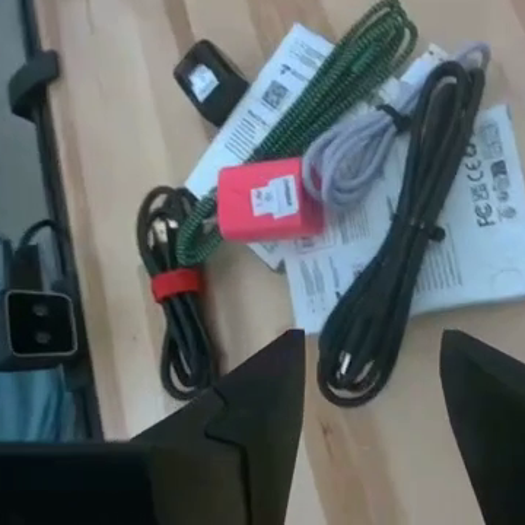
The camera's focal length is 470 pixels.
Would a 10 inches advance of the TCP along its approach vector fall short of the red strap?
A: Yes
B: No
B

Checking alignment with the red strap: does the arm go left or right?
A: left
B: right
A

